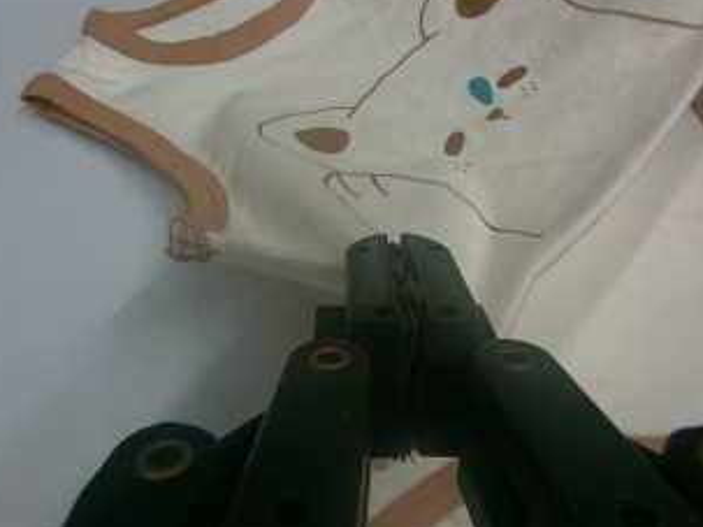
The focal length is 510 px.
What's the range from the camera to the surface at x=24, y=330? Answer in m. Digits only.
0.166
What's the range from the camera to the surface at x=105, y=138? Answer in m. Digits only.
0.199
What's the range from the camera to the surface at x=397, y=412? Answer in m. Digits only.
0.081
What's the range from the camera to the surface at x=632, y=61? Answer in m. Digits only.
0.193
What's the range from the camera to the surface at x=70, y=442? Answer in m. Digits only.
0.152
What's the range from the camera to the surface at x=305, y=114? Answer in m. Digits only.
0.208
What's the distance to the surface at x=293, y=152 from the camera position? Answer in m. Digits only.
0.189
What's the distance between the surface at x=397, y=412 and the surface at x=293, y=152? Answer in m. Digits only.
0.129
